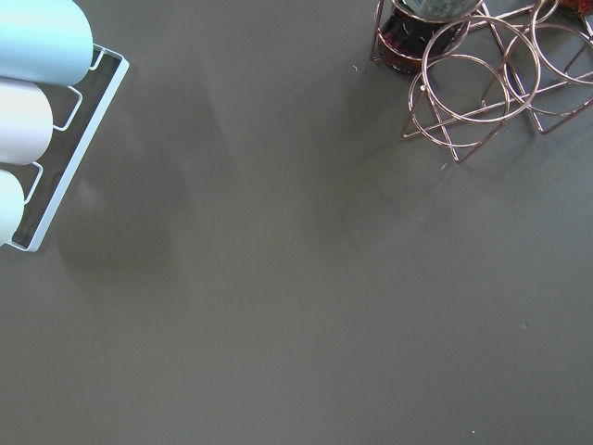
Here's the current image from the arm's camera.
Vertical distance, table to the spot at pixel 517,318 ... 0.0 cm.
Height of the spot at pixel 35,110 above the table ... 9.8 cm.
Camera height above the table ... 43.3 cm.
